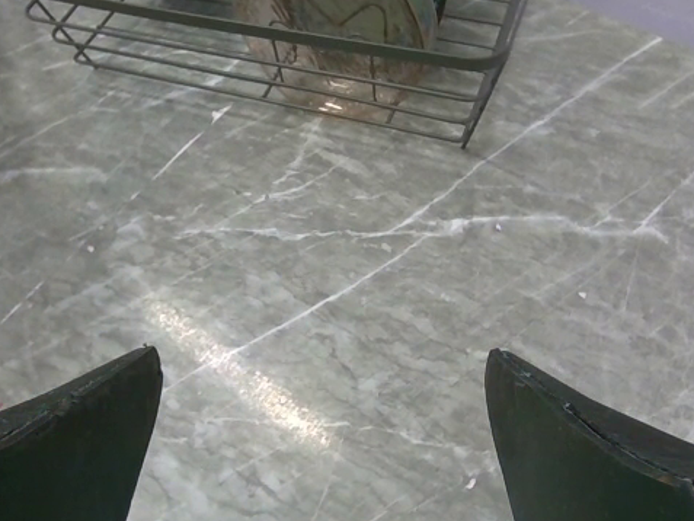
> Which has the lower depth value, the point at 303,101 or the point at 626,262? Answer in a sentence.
Measured from the camera, the closer of the point at 303,101 and the point at 626,262 is the point at 626,262.
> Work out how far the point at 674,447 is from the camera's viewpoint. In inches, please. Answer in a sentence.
In camera coordinates, the point at 674,447 has a depth of 3.3 inches.
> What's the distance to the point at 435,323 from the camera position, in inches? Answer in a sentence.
The point at 435,323 lies at roughly 15.5 inches from the camera.
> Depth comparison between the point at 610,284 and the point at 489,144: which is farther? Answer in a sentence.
Between the point at 610,284 and the point at 489,144, the one lying at greater depth is the point at 489,144.
